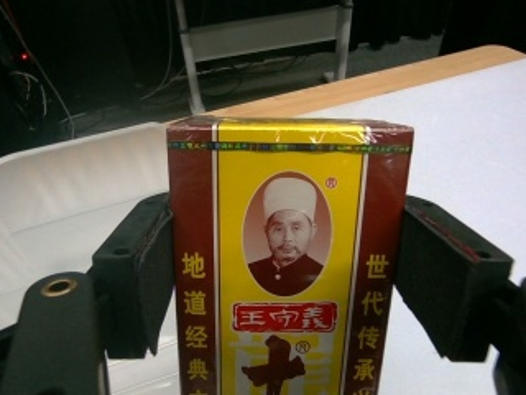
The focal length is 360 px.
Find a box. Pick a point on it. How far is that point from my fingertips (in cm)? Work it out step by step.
Where the fingertips would meet: pixel (278, 221), depth ~ 11.4 cm
Box: pixel (288, 185), depth ~ 8.4 cm
Ahead = object depth - fingertip depth = 8.4 - 11.4 = -3.0 cm
Right of the fingertips ~ 0.0 cm
Down from the fingertips ~ -1.0 cm
Total distance = sqrt(ahead**2 + right**2 + down**2) = sqrt((-3.0)**2 + 0.0**2 + (-1.0)**2) = 3.2 cm
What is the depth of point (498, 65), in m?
0.505
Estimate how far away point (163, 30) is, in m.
1.543
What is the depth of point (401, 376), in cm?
20.6
